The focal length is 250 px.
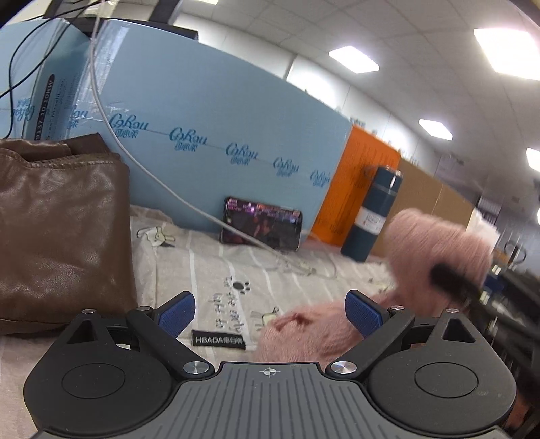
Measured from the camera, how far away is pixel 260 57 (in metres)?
3.285

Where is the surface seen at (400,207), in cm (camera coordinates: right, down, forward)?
(34.4, -6.6, 61.1)

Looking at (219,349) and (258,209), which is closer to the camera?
(219,349)

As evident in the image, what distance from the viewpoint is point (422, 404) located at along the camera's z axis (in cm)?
4.1

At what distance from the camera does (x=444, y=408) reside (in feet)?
0.121

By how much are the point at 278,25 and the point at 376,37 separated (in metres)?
1.372

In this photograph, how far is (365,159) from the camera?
53.9 cm

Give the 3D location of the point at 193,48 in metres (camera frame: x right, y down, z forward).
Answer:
(-0.102, -0.241, 0.254)

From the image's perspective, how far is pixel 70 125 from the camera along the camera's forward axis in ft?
0.709

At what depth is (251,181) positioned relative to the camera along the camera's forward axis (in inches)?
15.41

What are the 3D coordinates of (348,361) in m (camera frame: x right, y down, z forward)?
(0.022, 0.037, 0.062)

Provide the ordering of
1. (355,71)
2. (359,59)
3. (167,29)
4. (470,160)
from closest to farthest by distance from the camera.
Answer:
(167,29) → (359,59) → (355,71) → (470,160)

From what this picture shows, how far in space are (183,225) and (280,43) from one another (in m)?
4.126

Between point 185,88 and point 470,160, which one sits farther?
point 470,160

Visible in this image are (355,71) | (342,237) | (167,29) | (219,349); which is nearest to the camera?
(219,349)

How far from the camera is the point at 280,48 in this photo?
130.39 inches

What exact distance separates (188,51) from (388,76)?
3.836m

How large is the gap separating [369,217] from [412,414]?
0.510 m

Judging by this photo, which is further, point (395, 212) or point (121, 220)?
point (395, 212)

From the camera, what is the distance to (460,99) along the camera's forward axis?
7.493 feet

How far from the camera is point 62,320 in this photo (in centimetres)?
10.3

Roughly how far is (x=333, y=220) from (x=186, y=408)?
1.854 ft

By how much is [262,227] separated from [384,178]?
0.283 m
